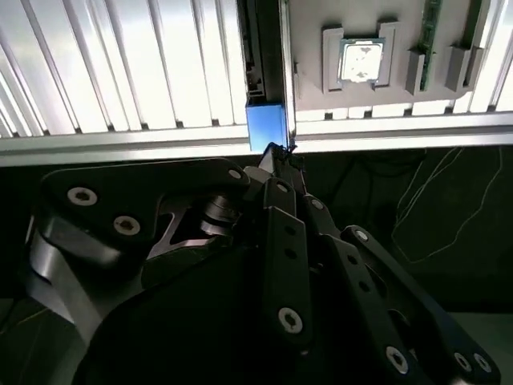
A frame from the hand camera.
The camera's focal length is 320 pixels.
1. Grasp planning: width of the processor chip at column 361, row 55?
About 1.4in
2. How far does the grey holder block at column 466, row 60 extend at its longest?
About 1.3in
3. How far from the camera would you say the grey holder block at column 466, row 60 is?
About 10.3in
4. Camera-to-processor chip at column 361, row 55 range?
About 10.8in
